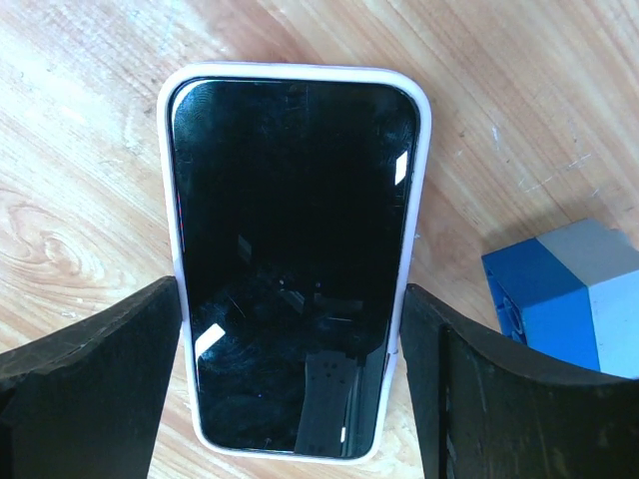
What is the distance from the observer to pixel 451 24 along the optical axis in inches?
4.67

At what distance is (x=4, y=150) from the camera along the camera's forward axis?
0.423 ft

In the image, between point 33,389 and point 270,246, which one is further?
point 270,246

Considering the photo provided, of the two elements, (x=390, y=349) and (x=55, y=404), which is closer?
(x=55, y=404)

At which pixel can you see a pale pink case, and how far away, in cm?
[293, 250], 13.1 cm

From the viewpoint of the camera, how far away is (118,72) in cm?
12.0

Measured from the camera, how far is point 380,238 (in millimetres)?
128

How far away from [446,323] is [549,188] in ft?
0.233

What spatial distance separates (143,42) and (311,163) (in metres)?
0.058

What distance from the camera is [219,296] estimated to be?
0.139 meters

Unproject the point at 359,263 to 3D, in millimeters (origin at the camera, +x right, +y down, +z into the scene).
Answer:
(12, 7, 132)

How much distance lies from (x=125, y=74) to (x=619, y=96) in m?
0.146

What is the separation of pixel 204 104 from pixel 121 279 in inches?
2.96

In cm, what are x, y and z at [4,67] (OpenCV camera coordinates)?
(-9.0, -4.9, 11.8)

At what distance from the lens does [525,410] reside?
63mm

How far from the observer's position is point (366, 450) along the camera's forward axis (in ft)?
0.555

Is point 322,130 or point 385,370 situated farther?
point 385,370

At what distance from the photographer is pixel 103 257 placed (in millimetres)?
147
